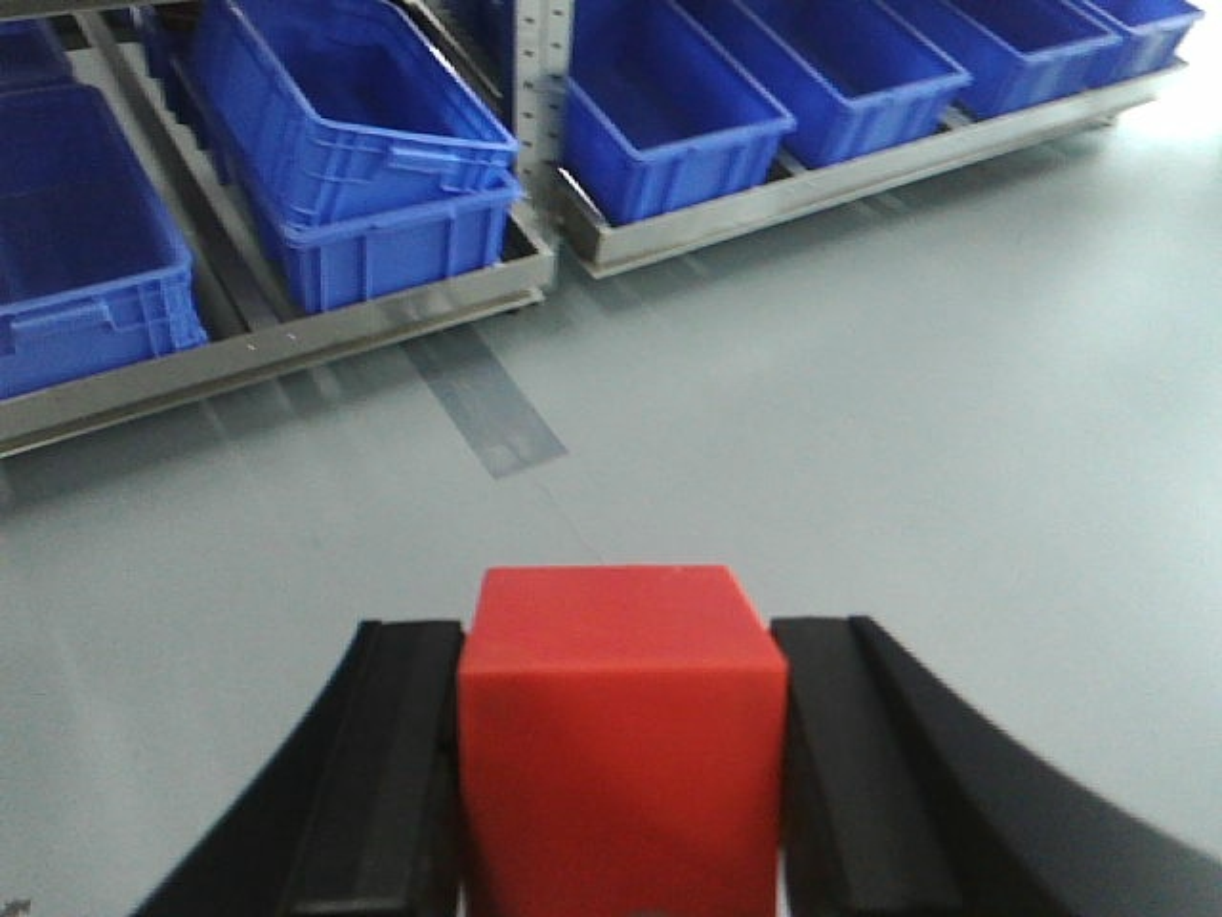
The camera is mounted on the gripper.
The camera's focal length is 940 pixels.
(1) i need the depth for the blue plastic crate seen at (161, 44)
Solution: 145.6 cm
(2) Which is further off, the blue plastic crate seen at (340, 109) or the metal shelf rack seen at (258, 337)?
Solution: The blue plastic crate
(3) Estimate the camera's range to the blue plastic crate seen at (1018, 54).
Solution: 196.1 cm
